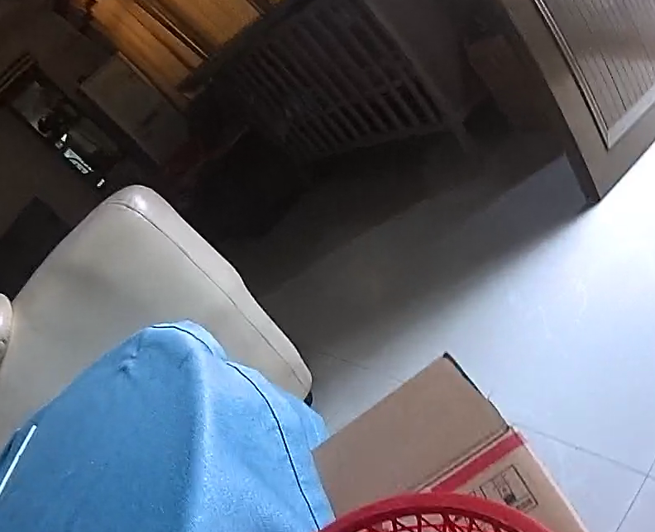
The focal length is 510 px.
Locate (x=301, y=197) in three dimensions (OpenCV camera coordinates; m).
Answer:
(-0.135, -0.369, 2.675)

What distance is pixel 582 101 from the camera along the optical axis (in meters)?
1.165

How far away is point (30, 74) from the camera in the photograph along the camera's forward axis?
364.9 cm

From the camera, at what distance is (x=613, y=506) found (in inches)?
25.52

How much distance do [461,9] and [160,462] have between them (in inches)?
62.81

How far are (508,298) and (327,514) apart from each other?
89.9cm

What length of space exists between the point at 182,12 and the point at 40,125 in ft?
5.357

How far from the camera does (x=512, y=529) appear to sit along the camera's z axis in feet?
0.700

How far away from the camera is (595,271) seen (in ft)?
3.470

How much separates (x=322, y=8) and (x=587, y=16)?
0.852 metres

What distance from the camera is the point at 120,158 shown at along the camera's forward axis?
415.8cm

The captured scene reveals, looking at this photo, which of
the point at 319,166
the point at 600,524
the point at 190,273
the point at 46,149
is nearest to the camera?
the point at 600,524

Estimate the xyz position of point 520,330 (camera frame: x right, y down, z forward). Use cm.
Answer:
(43.2, 12.8, 107.9)

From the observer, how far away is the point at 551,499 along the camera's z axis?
34.1 centimetres

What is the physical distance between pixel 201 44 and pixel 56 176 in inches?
66.07

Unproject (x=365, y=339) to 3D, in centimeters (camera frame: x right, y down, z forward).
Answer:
(10.6, 20.6, 142.3)

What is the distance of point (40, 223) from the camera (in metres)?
3.834

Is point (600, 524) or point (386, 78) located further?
point (386, 78)

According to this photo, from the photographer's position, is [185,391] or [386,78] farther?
[386,78]

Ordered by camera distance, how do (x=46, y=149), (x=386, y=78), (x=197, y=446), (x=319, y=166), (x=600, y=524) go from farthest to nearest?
1. (x=46, y=149)
2. (x=319, y=166)
3. (x=386, y=78)
4. (x=600, y=524)
5. (x=197, y=446)

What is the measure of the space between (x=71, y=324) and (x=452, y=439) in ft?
2.458

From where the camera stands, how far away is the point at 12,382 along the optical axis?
82.8cm

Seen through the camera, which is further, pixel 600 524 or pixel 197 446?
pixel 600 524
